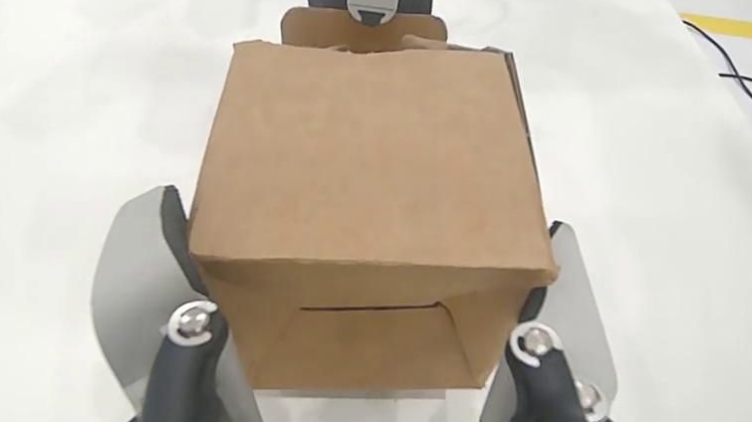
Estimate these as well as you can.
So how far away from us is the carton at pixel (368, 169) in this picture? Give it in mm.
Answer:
About 119mm from the camera.
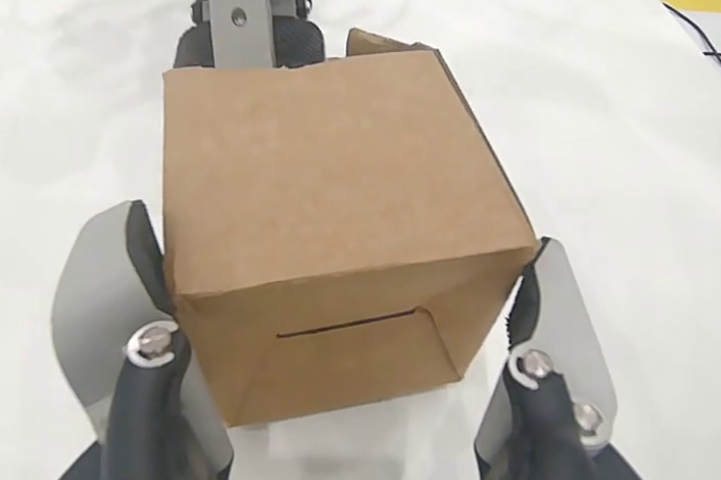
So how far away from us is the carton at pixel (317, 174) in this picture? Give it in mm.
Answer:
About 114mm from the camera.
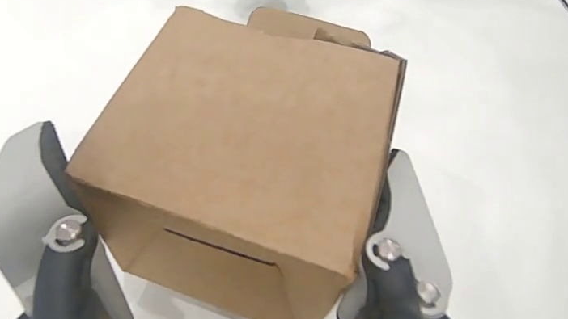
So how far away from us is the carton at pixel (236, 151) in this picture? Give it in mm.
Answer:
About 103mm from the camera.
